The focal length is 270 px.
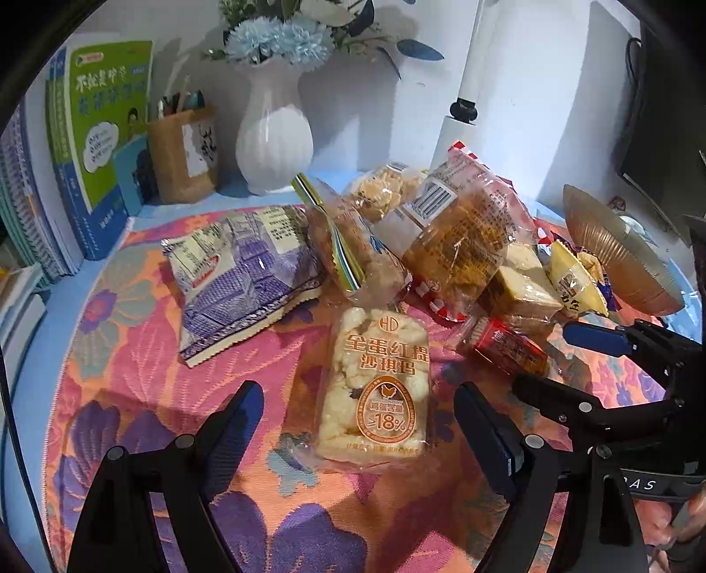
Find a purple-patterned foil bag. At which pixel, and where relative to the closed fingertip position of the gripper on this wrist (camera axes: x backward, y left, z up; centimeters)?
(238,282), offset (-0.3, 6.1, 5.1)

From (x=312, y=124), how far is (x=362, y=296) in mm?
318

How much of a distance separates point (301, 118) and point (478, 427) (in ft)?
1.051

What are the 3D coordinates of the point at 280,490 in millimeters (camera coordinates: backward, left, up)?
(-102, 34, -82)

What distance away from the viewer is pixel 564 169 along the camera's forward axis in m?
0.370

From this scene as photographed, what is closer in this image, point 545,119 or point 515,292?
point 515,292

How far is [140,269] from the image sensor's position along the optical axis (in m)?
0.181

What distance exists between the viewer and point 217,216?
23.0 cm

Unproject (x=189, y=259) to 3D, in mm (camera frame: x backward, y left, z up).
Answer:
(-153, 110, 35)

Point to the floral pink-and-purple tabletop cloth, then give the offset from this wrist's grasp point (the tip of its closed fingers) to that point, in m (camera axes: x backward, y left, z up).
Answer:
(133, 397), offset (0.016, 0.130, -0.015)

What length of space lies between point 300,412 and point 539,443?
0.109m

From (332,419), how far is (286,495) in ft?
0.158

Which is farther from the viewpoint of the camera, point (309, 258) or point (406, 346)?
point (309, 258)

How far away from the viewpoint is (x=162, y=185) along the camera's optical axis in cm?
25.4

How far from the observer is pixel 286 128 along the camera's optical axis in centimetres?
23.7

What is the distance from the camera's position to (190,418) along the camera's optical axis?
0.116 meters

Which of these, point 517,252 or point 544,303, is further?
point 517,252

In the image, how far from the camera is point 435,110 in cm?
30.5

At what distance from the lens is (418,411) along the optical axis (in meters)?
0.106
